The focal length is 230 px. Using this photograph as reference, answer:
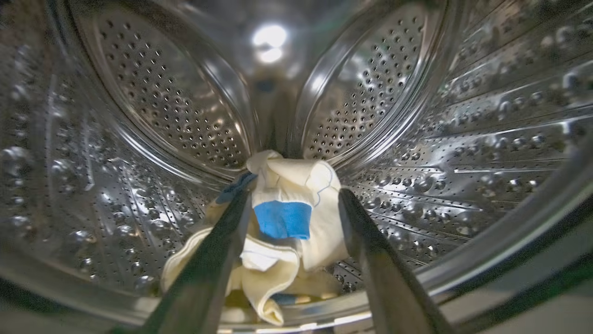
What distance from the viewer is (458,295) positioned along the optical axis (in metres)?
0.128

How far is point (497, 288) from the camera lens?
11.6 centimetres

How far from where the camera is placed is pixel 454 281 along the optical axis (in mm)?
133

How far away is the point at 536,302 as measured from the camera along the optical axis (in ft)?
0.329
